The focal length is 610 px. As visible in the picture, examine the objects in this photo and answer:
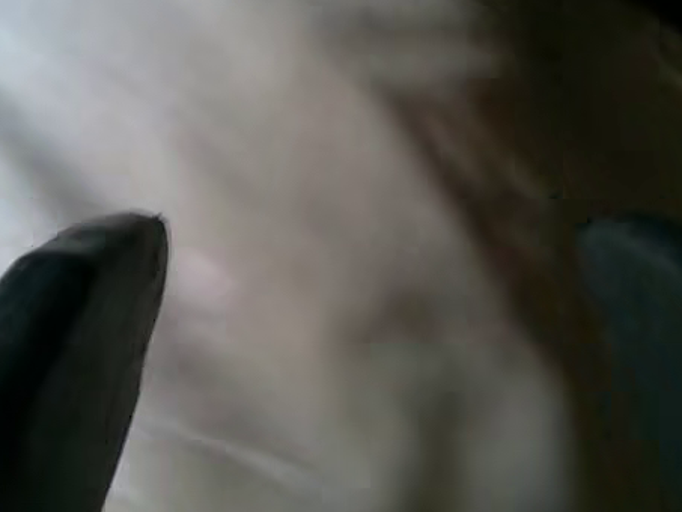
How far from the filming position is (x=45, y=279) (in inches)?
2.75

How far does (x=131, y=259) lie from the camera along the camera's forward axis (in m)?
0.085

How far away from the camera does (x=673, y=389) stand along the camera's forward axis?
76 mm

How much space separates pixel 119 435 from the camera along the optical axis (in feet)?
0.278

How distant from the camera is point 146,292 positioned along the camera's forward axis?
0.307 feet

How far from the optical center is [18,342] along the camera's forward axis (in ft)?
0.209

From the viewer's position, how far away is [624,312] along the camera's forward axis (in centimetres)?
8.6
